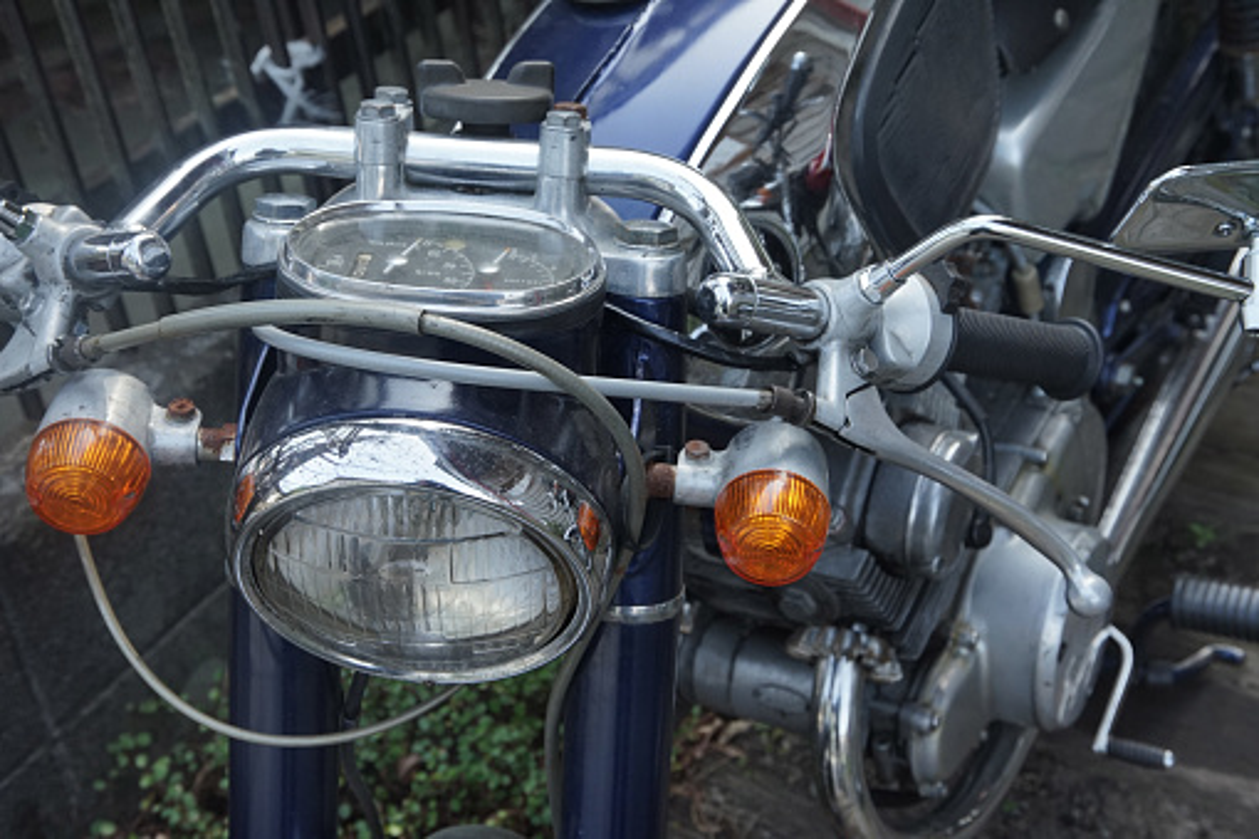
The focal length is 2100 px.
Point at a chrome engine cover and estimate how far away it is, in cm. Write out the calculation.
Position in the image: (1020, 605)
Opposite edges: (936, 788), (1084, 402)
Span in pixels = sqrt((1084 - 936)^2 + (788 - 402)^2) = 413 px
Actual span: about 30.1 cm
Depth = focal length * actual span / span in pixels = 2100 * 30.1 / 413 = 153.1 cm
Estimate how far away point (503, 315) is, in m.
0.96
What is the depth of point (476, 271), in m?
1.00
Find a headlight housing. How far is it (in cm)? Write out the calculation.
Position in the image: (419, 548)
Opposite edges: (236, 518), (607, 577)
Span in pixels = sqrt((607 - 236)^2 + (577 - 518)^2) = 376 px
Actual span: about 18.0 cm
Depth = focal length * actual span / span in pixels = 2100 * 18.0 / 376 = 100.5 cm
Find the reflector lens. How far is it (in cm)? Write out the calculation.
Position in the image: (414, 580)
Opposite edges: (256, 560), (572, 602)
Span in pixels = sqrt((572 - 256)^2 + (602 - 560)^2) = 319 px
Actual span: about 15.5 cm
Depth = focal length * actual span / span in pixels = 2100 * 15.5 / 319 = 102.0 cm
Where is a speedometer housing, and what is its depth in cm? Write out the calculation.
Position in the image: (446, 261)
Opposite edges: (285, 246), (602, 275)
Span in pixels = sqrt((602 - 285)^2 + (275 - 246)^2) = 318 px
Actual span: about 15.3 cm
Depth = focal length * actual span / span in pixels = 2100 * 15.3 / 318 = 101.0 cm
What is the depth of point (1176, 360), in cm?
193.1
